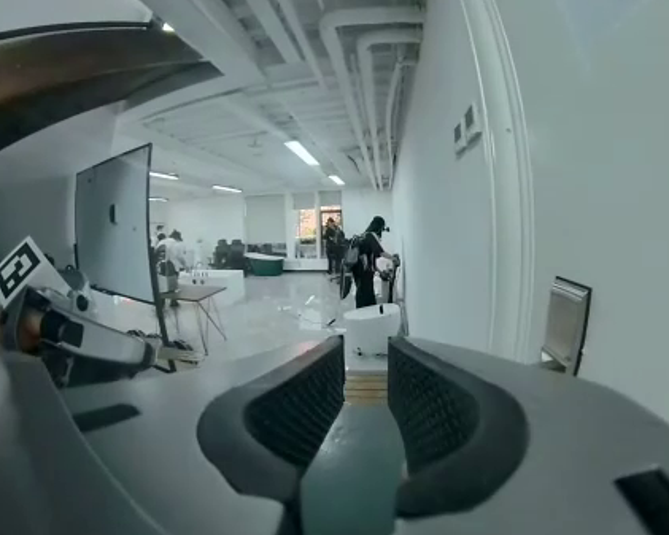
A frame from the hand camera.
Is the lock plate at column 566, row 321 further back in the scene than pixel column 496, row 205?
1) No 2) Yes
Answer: 1
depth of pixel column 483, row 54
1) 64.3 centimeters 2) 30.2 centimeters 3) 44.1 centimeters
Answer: 2
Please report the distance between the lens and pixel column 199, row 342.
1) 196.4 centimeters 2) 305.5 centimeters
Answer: 2
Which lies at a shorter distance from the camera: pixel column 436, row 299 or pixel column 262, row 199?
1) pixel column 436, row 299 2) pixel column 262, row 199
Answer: 1
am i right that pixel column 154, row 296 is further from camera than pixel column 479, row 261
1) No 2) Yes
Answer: 2
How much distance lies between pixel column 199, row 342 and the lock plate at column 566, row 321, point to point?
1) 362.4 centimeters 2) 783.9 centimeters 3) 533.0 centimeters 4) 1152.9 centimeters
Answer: 1
